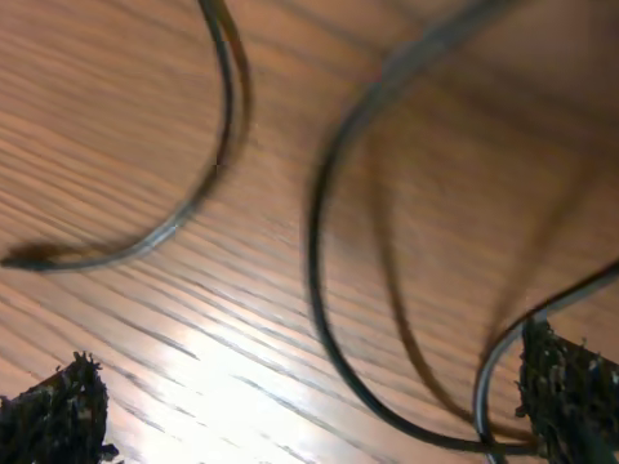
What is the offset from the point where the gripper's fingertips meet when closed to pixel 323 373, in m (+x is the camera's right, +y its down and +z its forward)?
(0.009, 0.027, 0.086)

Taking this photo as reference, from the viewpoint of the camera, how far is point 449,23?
163 mm

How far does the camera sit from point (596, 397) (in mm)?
73

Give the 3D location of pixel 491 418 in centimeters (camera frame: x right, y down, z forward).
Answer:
(7.4, 7.6, 17.2)

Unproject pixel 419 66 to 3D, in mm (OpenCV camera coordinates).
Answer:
(43, -65, 166)

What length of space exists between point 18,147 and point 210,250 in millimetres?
107

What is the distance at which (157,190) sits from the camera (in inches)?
7.27

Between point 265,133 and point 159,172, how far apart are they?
5.1cm

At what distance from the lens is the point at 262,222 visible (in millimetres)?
179

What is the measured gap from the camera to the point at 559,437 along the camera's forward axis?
0.075 meters

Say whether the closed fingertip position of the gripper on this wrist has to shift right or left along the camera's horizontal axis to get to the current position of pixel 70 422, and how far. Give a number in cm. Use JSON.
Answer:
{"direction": "left", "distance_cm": 4.6}

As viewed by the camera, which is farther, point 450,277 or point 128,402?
point 128,402

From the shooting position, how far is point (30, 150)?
19.2 cm

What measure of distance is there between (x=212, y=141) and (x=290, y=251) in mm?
59

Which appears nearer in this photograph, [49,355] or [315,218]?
[315,218]

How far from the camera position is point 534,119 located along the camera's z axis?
162mm

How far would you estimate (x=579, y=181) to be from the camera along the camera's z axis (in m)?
0.162

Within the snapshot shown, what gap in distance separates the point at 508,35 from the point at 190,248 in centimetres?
15.5

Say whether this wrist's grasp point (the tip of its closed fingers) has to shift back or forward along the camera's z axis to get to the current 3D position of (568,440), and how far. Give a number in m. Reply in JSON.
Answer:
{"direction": "back", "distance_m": 0.023}

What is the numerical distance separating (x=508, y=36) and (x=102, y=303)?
20.7 cm

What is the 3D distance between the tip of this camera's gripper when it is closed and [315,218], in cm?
9.1

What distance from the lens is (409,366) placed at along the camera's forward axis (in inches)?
6.93

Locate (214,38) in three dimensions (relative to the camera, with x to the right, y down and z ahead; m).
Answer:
(-0.040, -0.083, 0.176)

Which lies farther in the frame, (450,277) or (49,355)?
(49,355)

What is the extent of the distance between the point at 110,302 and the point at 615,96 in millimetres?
226
